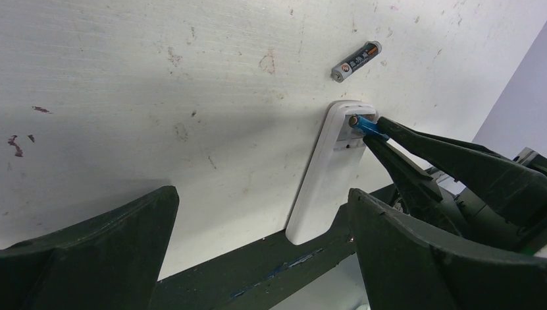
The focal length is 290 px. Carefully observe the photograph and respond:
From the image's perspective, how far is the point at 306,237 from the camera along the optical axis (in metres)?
0.261

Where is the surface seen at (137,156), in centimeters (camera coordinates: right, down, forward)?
(-6.4, 0.1, 13.2)

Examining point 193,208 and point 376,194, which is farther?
point 376,194

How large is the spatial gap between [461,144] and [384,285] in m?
0.148

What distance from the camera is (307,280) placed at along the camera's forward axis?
37.1 cm

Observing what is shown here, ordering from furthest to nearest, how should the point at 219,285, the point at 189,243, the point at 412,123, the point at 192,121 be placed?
1. the point at 412,123
2. the point at 219,285
3. the point at 189,243
4. the point at 192,121

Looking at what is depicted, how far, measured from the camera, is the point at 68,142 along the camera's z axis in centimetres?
11.0

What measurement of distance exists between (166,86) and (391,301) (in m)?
0.122

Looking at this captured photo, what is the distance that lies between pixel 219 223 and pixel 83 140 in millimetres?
106

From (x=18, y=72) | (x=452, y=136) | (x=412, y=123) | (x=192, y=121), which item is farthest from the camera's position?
(x=452, y=136)

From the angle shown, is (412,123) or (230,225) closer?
(230,225)

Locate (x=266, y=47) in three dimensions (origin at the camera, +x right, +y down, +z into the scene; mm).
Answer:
(-4, -56, 149)

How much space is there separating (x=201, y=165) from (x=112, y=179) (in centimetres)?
4.6

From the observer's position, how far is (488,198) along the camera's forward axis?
0.134 meters

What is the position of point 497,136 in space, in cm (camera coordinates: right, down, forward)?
(51.0, -4.2, 64.4)

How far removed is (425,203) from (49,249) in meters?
0.176

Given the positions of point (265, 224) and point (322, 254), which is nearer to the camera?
point (265, 224)

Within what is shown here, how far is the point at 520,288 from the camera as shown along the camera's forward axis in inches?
1.93

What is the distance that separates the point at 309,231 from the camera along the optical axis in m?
0.258

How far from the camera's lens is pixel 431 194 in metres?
0.172

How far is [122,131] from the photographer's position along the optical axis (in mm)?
122

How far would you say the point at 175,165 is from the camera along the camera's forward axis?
0.489ft

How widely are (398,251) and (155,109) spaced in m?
0.112
